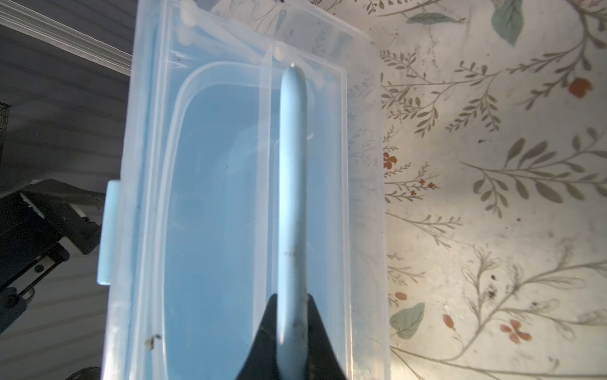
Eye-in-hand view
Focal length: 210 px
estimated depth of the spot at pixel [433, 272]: 15.6 cm
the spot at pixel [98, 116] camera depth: 64.8 cm
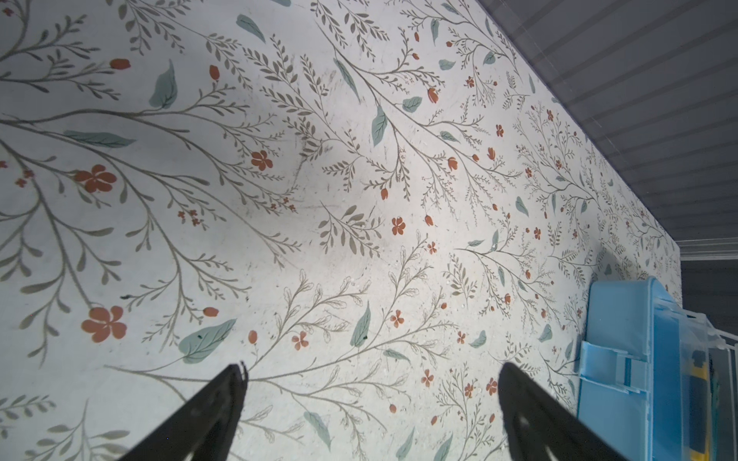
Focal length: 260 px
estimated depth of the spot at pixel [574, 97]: 47.3 cm
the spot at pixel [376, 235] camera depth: 23.5 cm
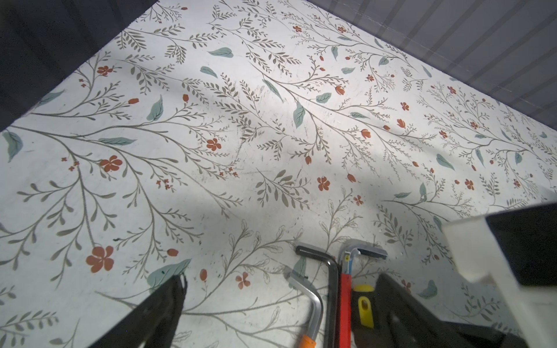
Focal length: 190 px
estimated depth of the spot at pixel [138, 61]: 22.6 cm
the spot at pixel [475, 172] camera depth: 30.1 cm
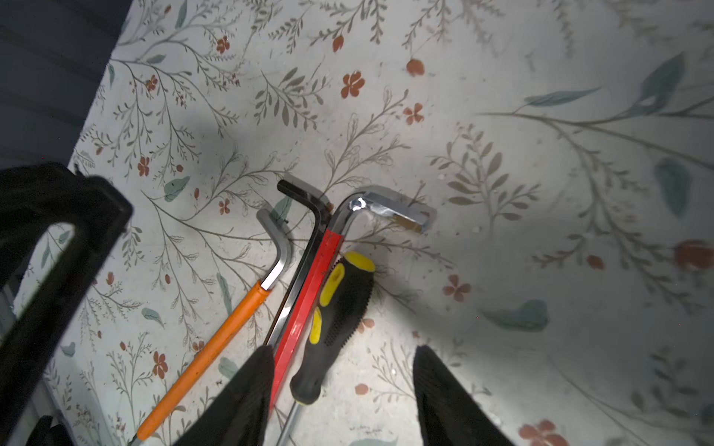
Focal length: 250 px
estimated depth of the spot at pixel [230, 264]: 18.6 cm
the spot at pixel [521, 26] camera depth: 12.8 cm
